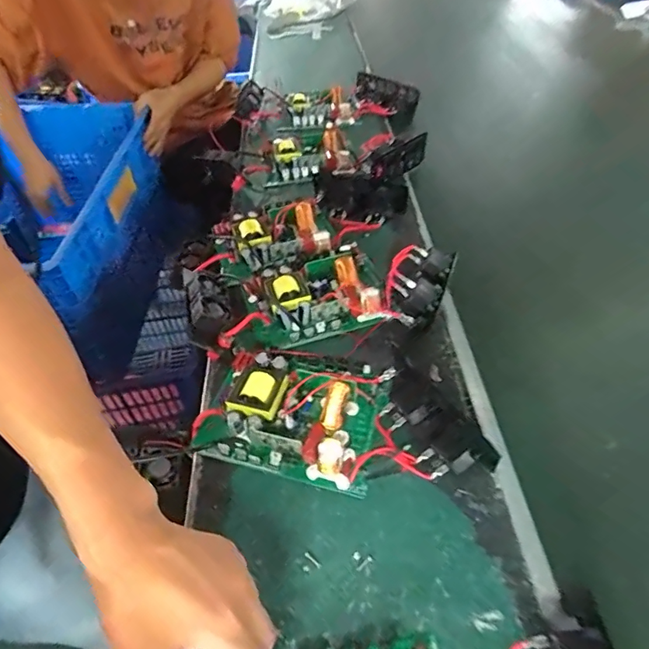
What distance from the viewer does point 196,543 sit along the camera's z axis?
304mm

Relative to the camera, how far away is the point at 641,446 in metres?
1.471

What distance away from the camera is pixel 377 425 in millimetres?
439

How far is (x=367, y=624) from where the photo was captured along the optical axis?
1.092 ft

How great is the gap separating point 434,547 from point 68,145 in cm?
113.9

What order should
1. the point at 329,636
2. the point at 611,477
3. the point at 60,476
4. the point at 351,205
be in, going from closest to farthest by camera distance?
1. the point at 60,476
2. the point at 329,636
3. the point at 351,205
4. the point at 611,477

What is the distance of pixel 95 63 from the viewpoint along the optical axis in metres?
1.032

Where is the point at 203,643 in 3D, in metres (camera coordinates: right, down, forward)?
(-0.071, 0.187, 0.269)

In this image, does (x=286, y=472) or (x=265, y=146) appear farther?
(x=265, y=146)

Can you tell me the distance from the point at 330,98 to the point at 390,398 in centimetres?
72.0

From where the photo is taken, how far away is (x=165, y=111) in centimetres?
106.0

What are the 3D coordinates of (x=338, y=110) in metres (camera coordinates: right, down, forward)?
(0.029, -0.435, 0.934)

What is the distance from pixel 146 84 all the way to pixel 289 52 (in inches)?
22.34

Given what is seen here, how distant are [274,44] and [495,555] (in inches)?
59.61

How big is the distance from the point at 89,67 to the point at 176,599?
45.31 inches

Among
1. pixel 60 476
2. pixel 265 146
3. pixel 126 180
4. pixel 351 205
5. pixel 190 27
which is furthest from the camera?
pixel 190 27

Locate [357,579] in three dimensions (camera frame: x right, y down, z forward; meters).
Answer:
(0.025, 0.197, 0.354)

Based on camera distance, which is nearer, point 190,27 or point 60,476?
point 60,476

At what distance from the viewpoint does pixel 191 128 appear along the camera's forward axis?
1.263 m

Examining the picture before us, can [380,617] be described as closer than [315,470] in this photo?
Yes

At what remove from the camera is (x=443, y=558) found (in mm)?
362

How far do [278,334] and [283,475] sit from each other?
173 mm

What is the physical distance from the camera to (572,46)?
1898 millimetres
